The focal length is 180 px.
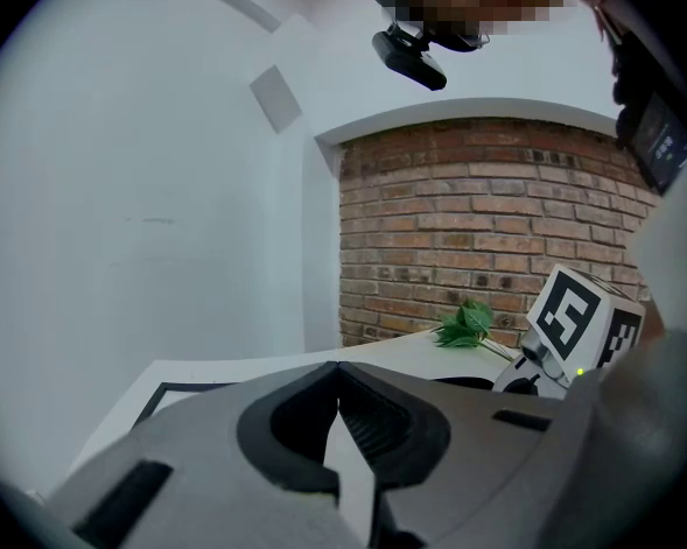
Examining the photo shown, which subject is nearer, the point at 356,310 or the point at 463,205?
the point at 463,205

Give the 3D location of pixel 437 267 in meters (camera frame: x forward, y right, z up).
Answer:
(0.532, 0.306, 0.023)

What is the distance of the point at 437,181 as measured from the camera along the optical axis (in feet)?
1.653

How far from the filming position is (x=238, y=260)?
1.643 feet

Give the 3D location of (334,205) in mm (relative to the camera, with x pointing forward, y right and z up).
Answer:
(678, -36, 277)

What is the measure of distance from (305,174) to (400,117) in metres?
0.367

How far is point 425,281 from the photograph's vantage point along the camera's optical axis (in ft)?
1.825

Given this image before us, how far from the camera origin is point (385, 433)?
61 mm

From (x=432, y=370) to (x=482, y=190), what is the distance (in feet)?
1.759

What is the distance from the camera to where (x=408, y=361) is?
0.333 meters

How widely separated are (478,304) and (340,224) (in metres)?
0.554

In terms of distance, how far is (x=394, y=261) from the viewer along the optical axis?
1.980 ft

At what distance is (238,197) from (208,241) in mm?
175

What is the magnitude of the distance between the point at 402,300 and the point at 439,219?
296 mm

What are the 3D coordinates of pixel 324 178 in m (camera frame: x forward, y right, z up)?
(0.618, -0.069, 0.365)

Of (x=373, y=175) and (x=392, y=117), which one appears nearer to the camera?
(x=392, y=117)

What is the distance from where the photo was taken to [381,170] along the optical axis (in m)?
0.592

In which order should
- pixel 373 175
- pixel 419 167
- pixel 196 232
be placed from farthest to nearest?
pixel 373 175, pixel 419 167, pixel 196 232

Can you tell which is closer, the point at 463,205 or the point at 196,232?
the point at 196,232

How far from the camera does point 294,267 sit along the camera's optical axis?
1.864ft

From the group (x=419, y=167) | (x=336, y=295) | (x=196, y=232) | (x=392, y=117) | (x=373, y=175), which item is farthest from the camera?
(x=336, y=295)

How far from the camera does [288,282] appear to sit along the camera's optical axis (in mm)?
584

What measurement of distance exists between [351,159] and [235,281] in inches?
25.18
